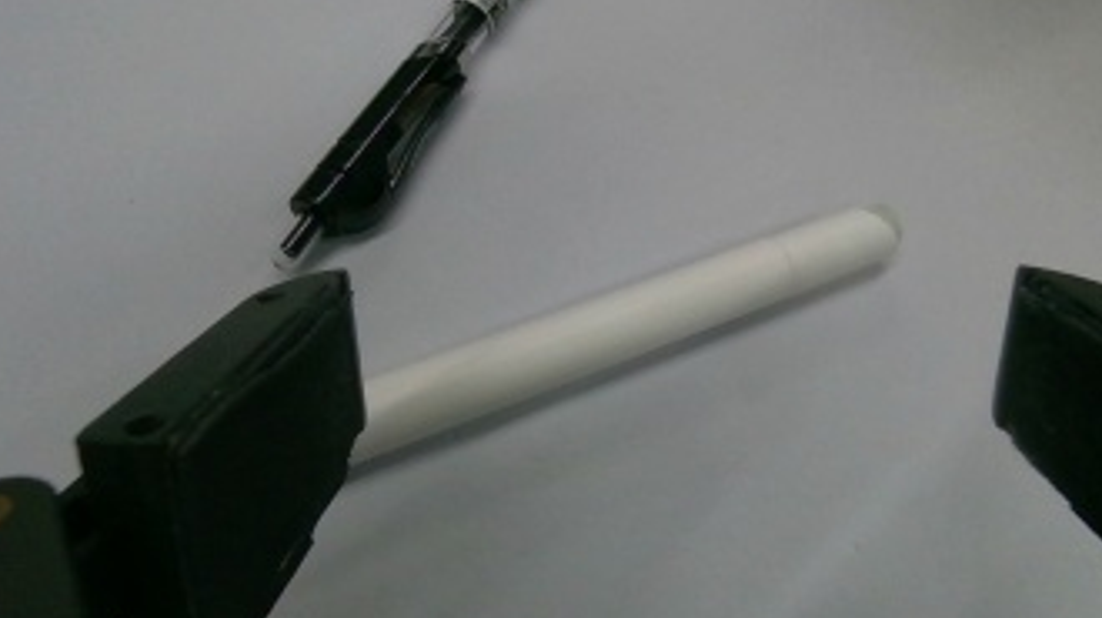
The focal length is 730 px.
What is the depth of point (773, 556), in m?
0.123
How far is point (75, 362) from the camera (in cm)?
12.7
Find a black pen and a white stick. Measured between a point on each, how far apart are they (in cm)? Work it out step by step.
Black pen: at (342, 198), depth ≈ 14.1 cm
White stick: at (582, 339), depth ≈ 13.1 cm
Gap in the image plane ≈ 5.4 cm
Depth gap = 14.1 − 13.1 = 1.0 cm
Straight-line distance = √(gap in the image plane² + depth gap²) = √(5.4² + 1.0²) = 5.5 cm
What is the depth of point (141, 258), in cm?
13.9
